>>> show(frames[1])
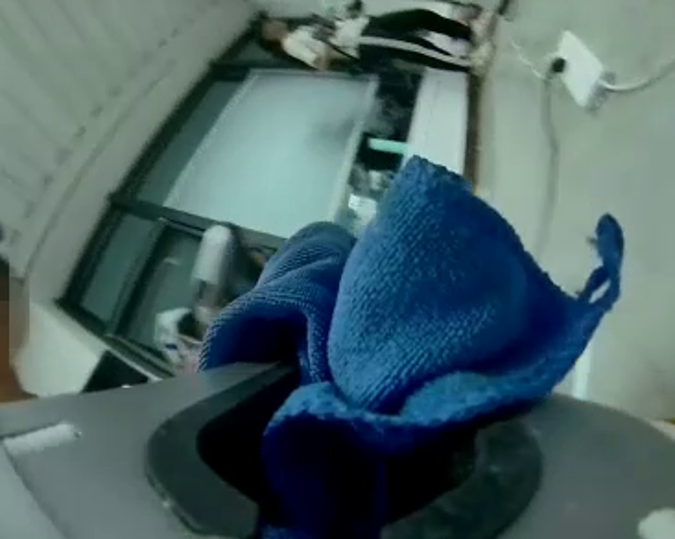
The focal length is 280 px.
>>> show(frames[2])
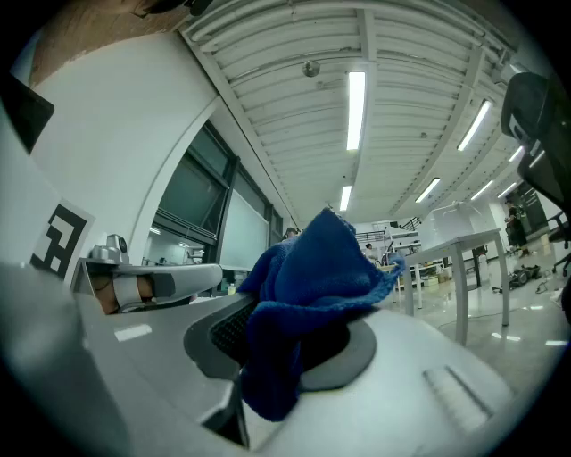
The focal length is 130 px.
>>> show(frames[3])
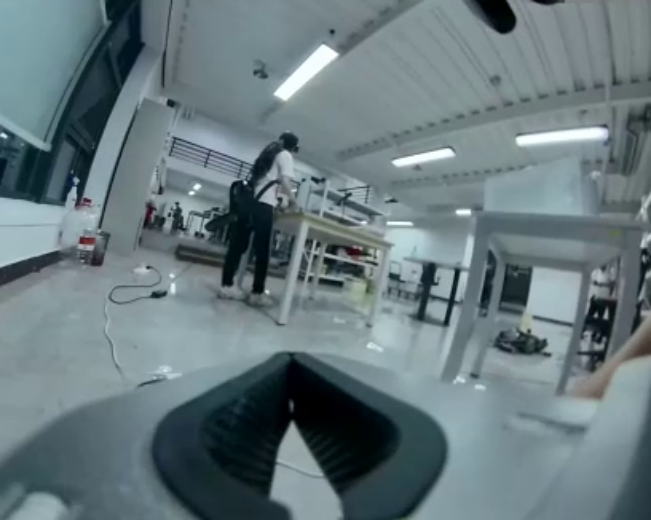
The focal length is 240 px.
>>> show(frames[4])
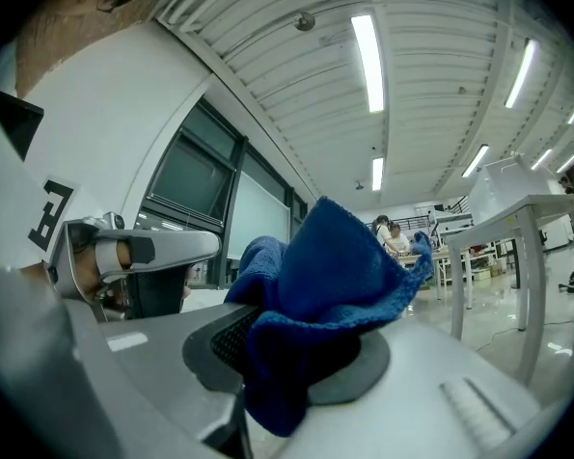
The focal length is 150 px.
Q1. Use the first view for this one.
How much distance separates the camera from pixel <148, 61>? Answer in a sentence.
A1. The distance from the camera to pixel <148, 61> is 1.81 m.

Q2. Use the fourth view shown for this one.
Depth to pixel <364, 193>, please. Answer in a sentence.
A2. Along the camera's viewing axis, pixel <364, 193> is 3.78 m out.

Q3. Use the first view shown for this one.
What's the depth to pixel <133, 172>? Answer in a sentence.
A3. The depth of pixel <133, 172> is 1.99 m.

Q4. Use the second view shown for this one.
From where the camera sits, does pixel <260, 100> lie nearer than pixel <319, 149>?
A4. Yes

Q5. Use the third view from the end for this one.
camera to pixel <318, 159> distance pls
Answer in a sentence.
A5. Looking through the camera, pixel <318, 159> is about 2.45 m away.

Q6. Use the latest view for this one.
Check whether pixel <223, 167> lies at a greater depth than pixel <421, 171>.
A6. No

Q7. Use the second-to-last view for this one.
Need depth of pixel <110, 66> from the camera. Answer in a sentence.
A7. The scene depth at pixel <110, 66> is 1.25 m.

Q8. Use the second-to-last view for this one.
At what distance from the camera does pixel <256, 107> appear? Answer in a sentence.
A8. The camera is separated from pixel <256, 107> by 3.40 m.

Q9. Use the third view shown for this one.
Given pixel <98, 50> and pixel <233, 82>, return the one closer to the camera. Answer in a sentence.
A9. Comparing how far pixel <98, 50> and pixel <233, 82> are from the camera, the nearer is pixel <98, 50>.

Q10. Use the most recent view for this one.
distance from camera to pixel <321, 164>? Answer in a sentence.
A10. Seen from the camera, pixel <321, 164> lies at a depth of 2.88 m.

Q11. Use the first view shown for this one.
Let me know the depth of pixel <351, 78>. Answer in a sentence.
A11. In camera coordinates, pixel <351, 78> has a depth of 2.02 m.

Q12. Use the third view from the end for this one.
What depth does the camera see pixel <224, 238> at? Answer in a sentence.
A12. Pixel <224, 238> lies at roughly 1.86 m from the camera.

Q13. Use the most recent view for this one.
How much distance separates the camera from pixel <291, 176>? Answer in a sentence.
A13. The photo places pixel <291, 176> at a depth of 3.03 m.

